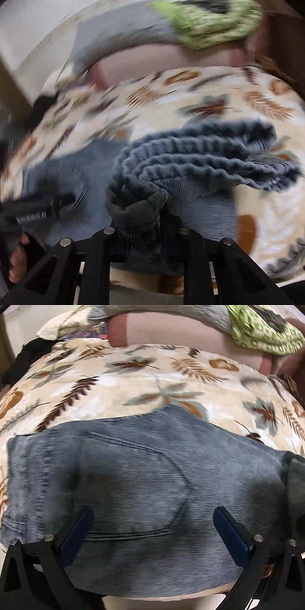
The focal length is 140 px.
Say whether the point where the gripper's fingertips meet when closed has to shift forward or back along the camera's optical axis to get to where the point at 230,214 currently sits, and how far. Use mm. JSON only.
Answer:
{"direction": "forward", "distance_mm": 32}

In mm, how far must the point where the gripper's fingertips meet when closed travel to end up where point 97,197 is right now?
133

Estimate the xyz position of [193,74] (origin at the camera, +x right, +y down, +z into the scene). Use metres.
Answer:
(0.167, -0.317, 0.510)

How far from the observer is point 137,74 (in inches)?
25.18

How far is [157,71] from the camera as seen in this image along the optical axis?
2.028 ft

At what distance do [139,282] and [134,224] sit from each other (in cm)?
14.7

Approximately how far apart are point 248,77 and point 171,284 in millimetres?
656

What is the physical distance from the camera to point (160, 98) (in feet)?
1.39

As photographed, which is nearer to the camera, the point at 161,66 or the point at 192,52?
the point at 192,52

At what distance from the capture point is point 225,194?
177 mm

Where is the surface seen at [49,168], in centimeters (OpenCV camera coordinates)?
(-23.7, 3.2, 27.2)

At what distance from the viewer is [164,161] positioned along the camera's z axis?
0.13 m

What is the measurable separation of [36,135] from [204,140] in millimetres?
715

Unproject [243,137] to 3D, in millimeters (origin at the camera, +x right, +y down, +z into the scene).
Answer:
(105, -19, 144)

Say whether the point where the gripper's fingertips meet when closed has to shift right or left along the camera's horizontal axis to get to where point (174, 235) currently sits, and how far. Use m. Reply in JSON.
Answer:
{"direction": "right", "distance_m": 0.019}

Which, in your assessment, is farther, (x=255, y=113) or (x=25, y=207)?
(x=255, y=113)

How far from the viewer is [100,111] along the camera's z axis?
0.49m

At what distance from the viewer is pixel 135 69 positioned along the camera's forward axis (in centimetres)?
62.3

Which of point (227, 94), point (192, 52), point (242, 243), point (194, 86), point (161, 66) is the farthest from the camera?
point (161, 66)

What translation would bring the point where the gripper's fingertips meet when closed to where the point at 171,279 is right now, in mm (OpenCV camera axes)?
(34, 114, 5)

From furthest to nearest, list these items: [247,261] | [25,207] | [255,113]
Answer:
[255,113], [25,207], [247,261]

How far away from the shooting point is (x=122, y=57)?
60.0 centimetres

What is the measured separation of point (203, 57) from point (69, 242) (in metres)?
0.73

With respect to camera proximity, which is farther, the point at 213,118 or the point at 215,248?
the point at 213,118

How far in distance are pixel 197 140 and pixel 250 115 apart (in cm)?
24.7

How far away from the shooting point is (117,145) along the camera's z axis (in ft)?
0.97

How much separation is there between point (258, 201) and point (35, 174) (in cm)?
45.6
